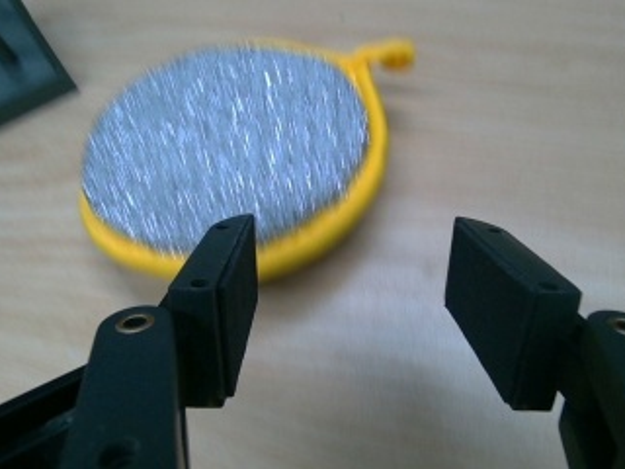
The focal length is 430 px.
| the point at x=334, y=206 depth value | 14 cm. |
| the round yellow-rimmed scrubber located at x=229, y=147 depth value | 15 cm. |
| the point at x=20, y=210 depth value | 18 cm. |
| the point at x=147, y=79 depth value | 17 cm. |
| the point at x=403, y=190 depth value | 17 cm. |
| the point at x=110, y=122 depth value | 16 cm. |
